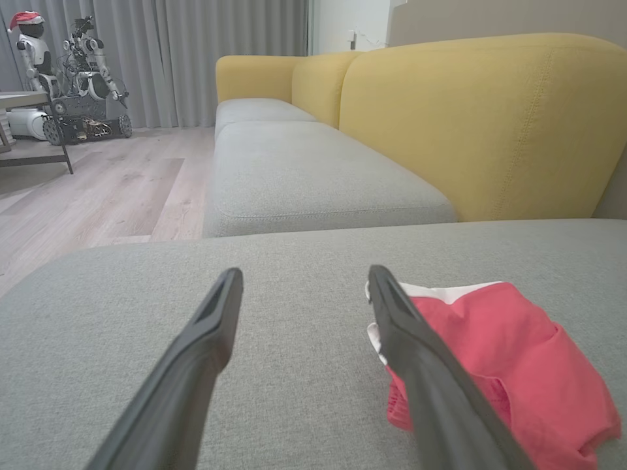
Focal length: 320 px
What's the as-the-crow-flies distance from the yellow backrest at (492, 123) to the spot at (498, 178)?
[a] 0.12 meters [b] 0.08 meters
[a]
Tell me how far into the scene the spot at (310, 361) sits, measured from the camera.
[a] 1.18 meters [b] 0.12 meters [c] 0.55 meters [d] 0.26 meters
[d]
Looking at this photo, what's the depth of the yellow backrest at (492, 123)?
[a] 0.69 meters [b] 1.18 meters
[a]
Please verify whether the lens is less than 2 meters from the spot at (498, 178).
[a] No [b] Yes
[b]
